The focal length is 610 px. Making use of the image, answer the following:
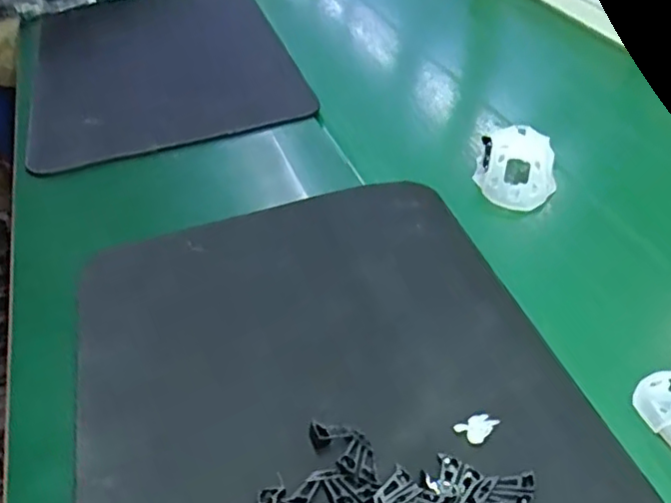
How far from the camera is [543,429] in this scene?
0.35 meters

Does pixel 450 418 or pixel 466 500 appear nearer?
pixel 466 500

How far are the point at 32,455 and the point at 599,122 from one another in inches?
49.08

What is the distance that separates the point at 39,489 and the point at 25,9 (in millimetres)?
775

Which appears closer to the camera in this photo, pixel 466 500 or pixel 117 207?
pixel 466 500

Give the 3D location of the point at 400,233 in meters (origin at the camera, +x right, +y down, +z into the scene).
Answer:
(0.051, -0.015, 0.482)

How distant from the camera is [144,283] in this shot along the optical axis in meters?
0.47

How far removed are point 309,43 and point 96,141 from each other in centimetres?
85.2

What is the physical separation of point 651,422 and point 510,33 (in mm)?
982

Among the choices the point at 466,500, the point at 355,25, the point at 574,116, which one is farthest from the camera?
the point at 355,25

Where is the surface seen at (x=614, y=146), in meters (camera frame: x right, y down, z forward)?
(0.601, -0.227, 1.323)

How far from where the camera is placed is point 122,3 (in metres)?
0.91

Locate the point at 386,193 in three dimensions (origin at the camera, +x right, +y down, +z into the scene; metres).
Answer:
(0.045, -0.051, 0.532)

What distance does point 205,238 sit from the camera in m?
0.50

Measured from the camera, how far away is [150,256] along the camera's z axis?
497 mm

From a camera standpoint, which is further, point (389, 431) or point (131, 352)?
point (131, 352)

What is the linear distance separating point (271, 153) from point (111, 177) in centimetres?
15.8

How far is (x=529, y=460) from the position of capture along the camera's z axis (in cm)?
33.8

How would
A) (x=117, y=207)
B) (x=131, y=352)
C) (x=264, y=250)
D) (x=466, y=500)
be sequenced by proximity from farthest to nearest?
(x=117, y=207)
(x=264, y=250)
(x=131, y=352)
(x=466, y=500)

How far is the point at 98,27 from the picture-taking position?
0.87m

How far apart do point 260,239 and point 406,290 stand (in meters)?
0.13

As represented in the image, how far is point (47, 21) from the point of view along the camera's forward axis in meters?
0.89

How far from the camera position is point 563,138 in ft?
4.35
